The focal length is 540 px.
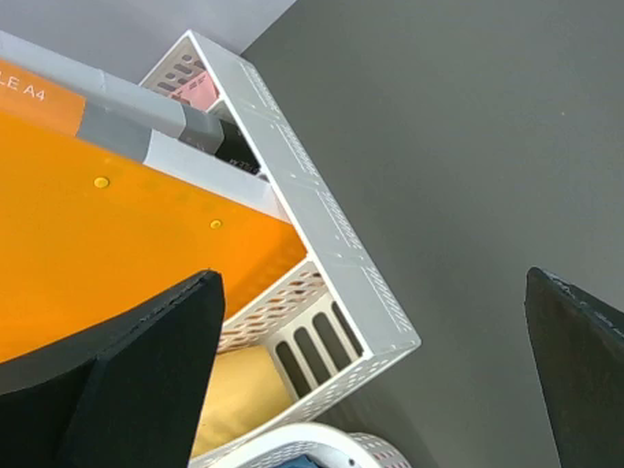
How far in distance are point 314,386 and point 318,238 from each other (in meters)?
0.146

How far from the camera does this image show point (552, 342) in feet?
0.401

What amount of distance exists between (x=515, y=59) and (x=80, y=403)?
40.9 centimetres

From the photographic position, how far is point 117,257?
0.374 m

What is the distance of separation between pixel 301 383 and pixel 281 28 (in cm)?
34.3

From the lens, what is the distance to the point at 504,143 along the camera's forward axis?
40.3 cm

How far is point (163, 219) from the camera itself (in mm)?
369

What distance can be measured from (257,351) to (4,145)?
248mm

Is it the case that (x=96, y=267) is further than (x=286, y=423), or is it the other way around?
(x=286, y=423)

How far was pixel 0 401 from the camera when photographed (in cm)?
6.8

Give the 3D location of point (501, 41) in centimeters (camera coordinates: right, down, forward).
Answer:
(15.2, -15.5, 41.1)

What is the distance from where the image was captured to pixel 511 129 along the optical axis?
0.401m

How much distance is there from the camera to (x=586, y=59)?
14.76 inches

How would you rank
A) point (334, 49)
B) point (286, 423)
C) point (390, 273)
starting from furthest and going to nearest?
point (334, 49)
point (390, 273)
point (286, 423)

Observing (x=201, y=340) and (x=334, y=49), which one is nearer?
(x=201, y=340)

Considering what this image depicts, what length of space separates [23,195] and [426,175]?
284 millimetres

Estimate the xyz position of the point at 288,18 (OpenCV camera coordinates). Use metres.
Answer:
(-0.024, -0.215, 0.530)

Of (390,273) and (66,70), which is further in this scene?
(390,273)

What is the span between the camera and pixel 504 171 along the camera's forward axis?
0.401 meters

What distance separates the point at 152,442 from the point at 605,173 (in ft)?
1.177

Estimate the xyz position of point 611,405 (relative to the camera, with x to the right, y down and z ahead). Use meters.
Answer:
(0.053, 0.031, 0.091)

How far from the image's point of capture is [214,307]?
0.147 metres

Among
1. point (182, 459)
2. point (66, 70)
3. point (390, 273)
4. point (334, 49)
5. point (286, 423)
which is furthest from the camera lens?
point (334, 49)
